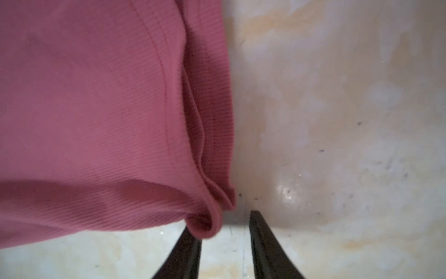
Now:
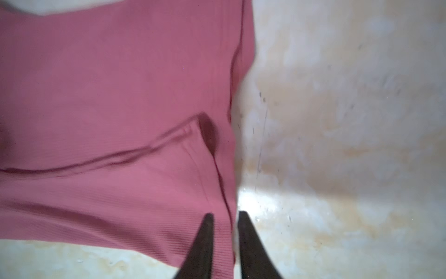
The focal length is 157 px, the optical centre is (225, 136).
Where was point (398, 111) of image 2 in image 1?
[405, 198]
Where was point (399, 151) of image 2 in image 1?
[405, 239]
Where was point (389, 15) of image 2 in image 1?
[395, 82]
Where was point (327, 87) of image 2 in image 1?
[320, 175]
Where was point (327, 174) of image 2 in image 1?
[325, 270]
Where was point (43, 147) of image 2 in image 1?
out of view
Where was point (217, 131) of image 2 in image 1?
moved
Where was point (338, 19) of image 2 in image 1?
[330, 88]
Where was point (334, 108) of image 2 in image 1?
[330, 199]
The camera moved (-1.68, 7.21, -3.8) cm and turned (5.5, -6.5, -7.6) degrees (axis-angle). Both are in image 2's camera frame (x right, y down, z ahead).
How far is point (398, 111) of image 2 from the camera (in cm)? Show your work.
Same point in image 1: (405, 198)
Lens distortion: small
Corrected for the turn = (405, 198) rotated by (-5.5, 6.5, 7.6) degrees = (452, 258)
Parallax in y = 258 - 111 = 147 px
Pixels from centre = 258 - 136 = 122 px
Depth = (focal length * move down - pixels from centre * move ahead) / parallax = (157 * 7.21 - 122 * (-3.8)) / 147 = (1131.97 - (-463.6)) / 147 = 1595.57 / 147 = 10.9 cm
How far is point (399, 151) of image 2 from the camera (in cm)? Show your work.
Same point in image 1: (405, 239)
Lens distortion: small, but non-square pixels can throw off triangulation
Depth ~ 11.4 cm
